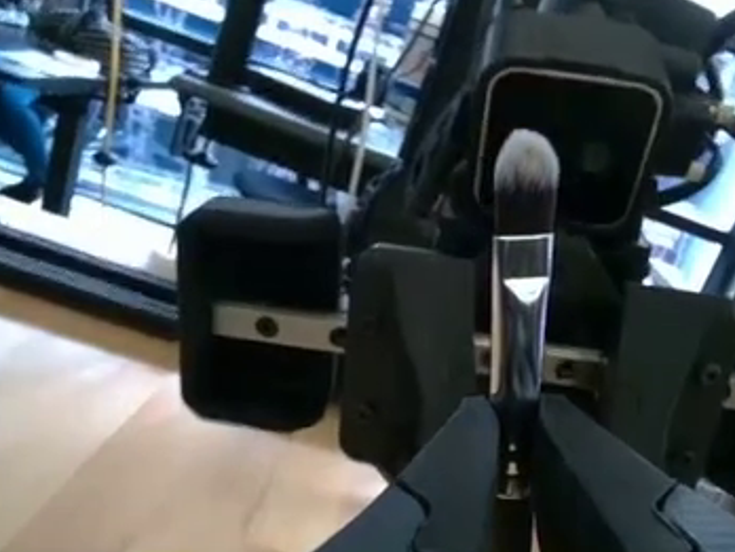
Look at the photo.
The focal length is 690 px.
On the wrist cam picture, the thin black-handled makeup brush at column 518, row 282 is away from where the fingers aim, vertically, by 1.0 in up.
